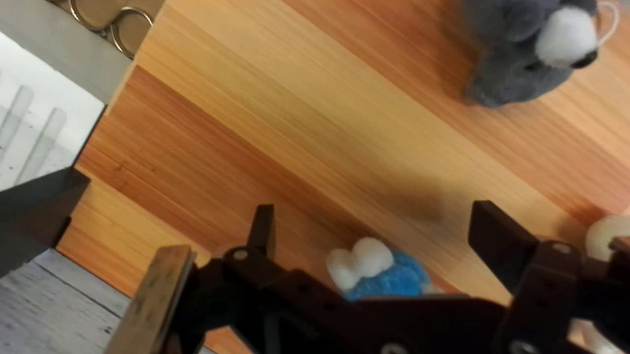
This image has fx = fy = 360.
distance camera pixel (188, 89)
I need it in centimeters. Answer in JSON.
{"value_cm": 17.0}
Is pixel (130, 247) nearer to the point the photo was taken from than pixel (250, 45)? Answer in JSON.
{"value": false}
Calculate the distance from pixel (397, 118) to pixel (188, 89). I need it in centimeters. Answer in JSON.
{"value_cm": 9.8}
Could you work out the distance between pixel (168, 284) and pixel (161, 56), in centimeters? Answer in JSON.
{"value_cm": 11.4}
